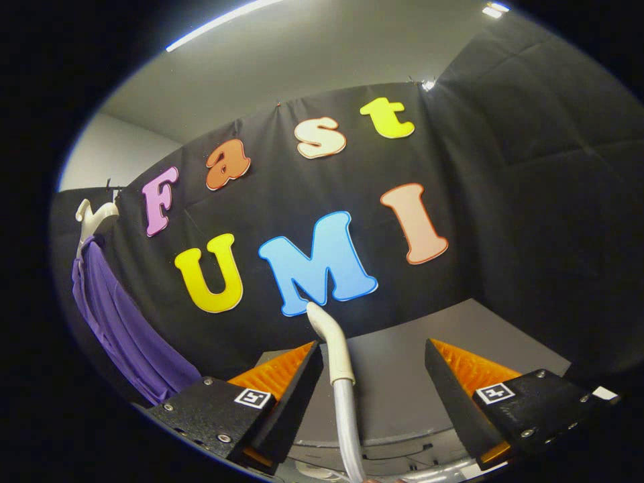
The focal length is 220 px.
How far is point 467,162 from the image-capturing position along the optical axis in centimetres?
62.3

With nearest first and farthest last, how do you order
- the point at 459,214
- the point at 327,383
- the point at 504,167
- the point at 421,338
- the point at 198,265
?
the point at 327,383 → the point at 421,338 → the point at 504,167 → the point at 459,214 → the point at 198,265

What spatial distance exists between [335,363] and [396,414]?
0.121 metres

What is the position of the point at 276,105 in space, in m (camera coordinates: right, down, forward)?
(-0.256, -0.712, 0.821)

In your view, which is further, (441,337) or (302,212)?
(302,212)

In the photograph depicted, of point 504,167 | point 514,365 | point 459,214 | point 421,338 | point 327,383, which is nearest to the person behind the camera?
point 514,365

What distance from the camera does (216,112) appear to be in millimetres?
881

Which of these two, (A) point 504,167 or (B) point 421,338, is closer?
(B) point 421,338

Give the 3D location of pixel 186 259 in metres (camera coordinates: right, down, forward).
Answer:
(-0.558, 0.075, 0.771)

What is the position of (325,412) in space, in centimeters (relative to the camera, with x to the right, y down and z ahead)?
(-1.5, 28.5, 23.0)

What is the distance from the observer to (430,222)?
678 mm

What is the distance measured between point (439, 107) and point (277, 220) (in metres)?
0.827

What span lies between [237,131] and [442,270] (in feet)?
3.474

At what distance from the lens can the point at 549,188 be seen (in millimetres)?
325

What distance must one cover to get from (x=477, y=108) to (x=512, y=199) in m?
0.386

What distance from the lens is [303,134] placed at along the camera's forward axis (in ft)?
2.552

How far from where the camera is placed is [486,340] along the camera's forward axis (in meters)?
0.245

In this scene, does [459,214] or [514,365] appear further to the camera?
[459,214]

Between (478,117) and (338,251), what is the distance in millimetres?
721

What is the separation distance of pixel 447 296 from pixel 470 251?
203mm

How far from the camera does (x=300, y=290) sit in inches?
27.67

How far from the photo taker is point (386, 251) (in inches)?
27.04

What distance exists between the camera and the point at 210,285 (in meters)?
0.750
